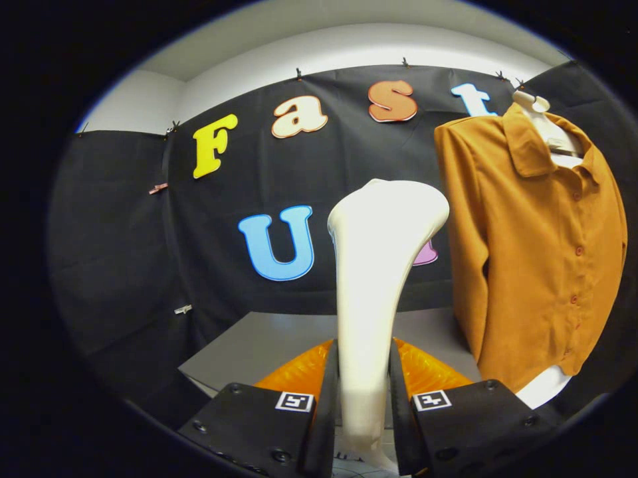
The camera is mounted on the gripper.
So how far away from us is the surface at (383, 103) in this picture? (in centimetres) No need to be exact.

That's 70 cm.

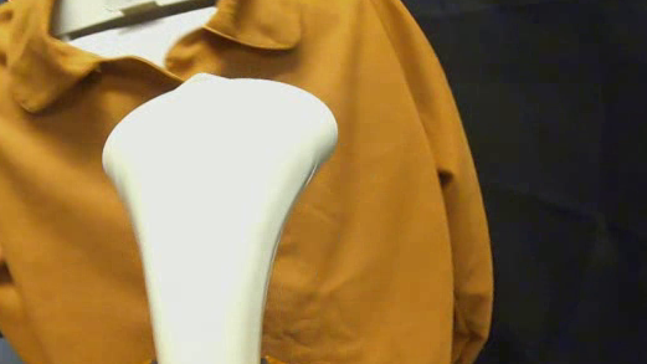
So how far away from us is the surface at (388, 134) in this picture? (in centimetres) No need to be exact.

That's 33 cm.

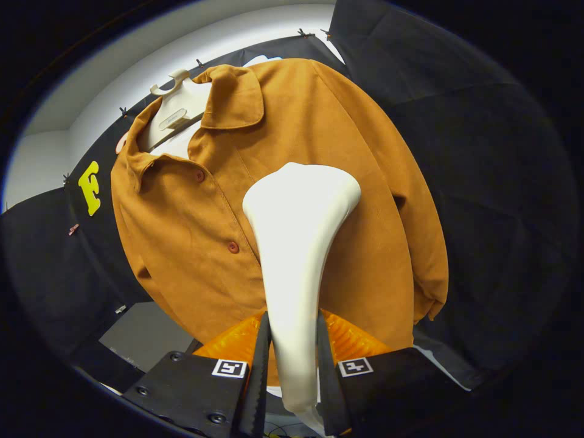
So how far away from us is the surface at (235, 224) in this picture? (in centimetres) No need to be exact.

That's 21 cm.

